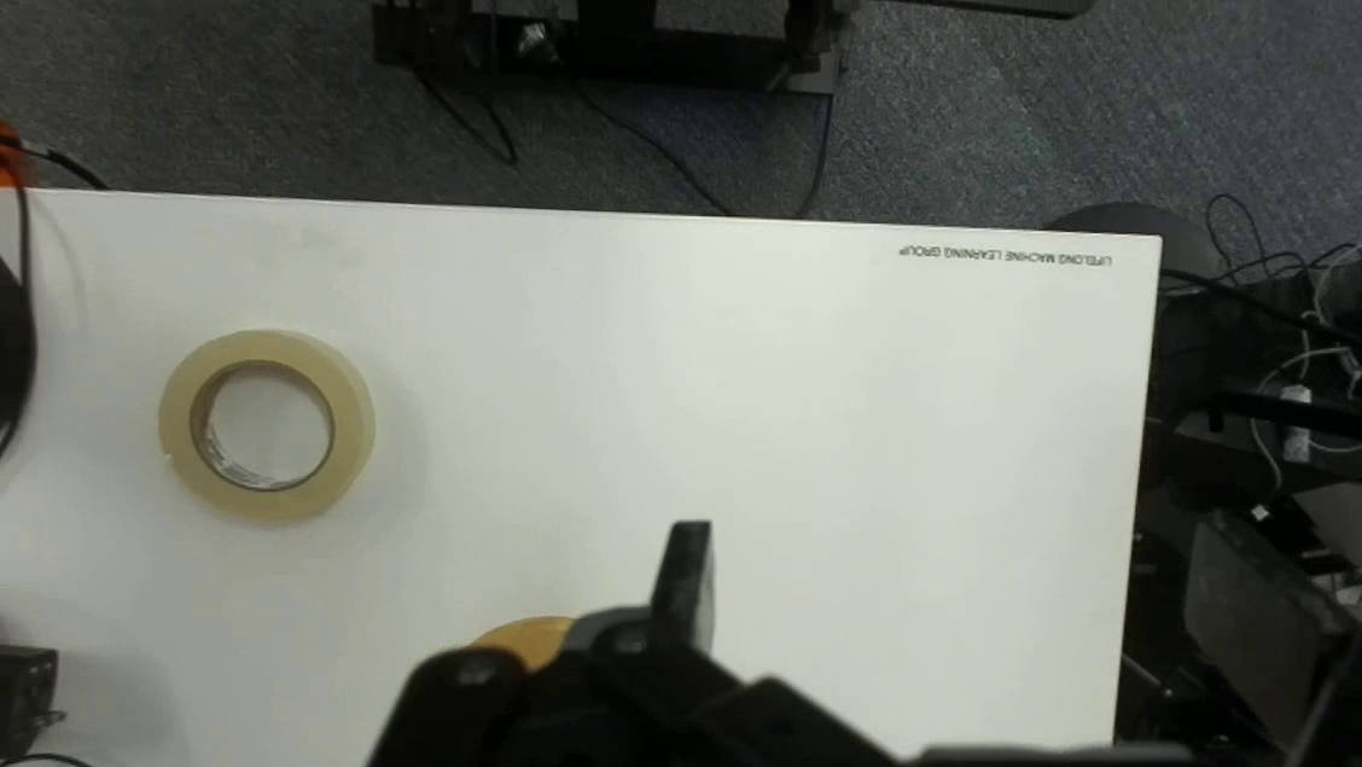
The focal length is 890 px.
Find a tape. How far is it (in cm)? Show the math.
Location: (266, 499)
Endpoints: (266, 331), (266, 522)
Size in pixels = 522 - 331 = 191 px
Physical size ~ 11.8 cm
Distance = focal length * physical size / size in pixels = 890 * 11.8 / 191 = 55.0 cm
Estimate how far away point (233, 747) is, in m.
0.601
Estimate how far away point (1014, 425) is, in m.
0.644
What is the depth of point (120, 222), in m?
0.526
